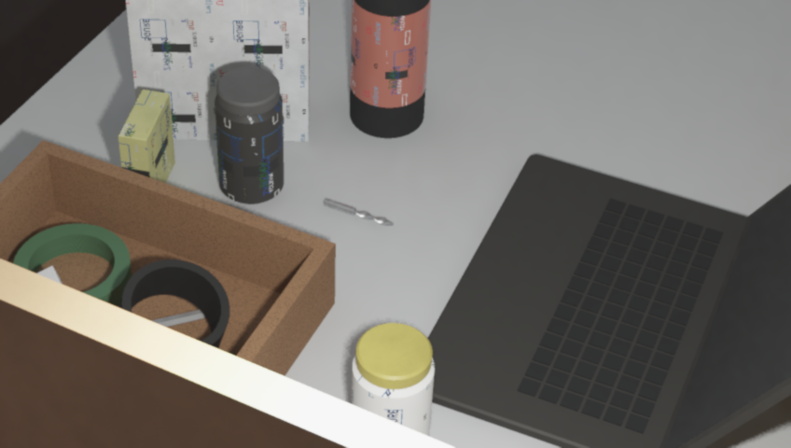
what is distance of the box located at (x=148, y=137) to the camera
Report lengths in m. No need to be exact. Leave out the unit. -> 1.4
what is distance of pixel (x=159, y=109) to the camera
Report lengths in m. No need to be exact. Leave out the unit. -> 1.5
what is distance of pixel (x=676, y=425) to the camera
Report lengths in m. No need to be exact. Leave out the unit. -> 1.3
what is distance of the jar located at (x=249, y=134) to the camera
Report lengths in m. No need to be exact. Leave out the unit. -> 1.4
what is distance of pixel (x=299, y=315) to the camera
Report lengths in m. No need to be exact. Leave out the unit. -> 1.3
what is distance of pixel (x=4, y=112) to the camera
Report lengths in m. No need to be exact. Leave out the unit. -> 2.2
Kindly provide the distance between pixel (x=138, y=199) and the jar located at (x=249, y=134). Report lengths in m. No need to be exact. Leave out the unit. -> 0.1
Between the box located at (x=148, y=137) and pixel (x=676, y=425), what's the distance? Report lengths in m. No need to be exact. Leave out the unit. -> 0.5
